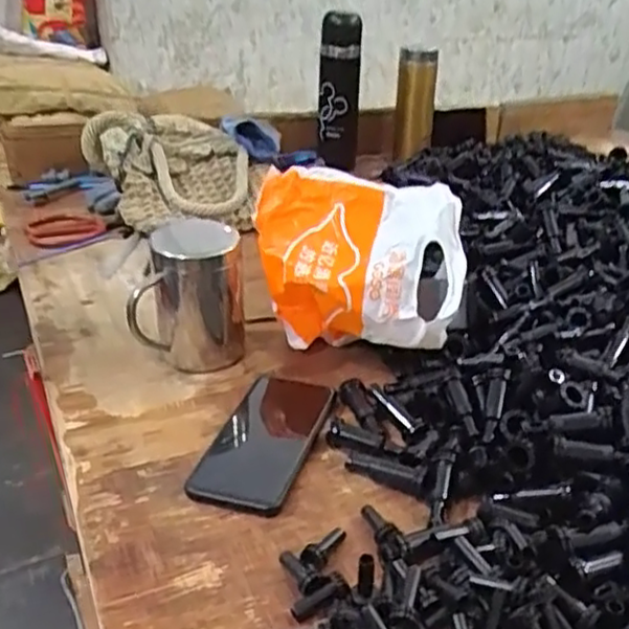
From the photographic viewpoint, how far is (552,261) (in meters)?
0.755

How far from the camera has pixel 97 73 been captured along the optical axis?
239.0cm

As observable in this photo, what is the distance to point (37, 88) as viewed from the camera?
2.092 m

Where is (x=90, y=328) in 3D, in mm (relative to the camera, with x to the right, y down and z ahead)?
(-227, 15, 757)

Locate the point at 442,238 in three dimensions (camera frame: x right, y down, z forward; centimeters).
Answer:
(11.0, -6.6, 62.1)

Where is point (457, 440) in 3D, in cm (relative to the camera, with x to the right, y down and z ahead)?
(11.5, 10.0, 56.7)

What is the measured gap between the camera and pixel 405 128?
4.035 ft

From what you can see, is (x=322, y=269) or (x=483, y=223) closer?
(x=322, y=269)

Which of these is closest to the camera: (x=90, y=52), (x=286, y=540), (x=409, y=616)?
(x=409, y=616)

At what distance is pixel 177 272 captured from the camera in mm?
638

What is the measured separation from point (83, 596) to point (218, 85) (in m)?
1.849

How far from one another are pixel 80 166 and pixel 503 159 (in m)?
0.589

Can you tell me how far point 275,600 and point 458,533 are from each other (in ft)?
0.422

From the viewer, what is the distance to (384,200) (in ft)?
2.177

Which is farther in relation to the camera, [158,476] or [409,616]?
[158,476]

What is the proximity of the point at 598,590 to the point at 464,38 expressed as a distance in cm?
254.2

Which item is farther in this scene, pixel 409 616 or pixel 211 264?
pixel 211 264

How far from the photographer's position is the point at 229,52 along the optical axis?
2356 millimetres

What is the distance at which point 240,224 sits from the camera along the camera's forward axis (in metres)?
0.932

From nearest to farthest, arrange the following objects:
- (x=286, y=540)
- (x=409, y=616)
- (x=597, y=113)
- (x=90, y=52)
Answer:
1. (x=409, y=616)
2. (x=286, y=540)
3. (x=597, y=113)
4. (x=90, y=52)

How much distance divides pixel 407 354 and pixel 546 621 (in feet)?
0.974

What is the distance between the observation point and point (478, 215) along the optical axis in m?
0.932

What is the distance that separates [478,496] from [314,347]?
0.242 meters
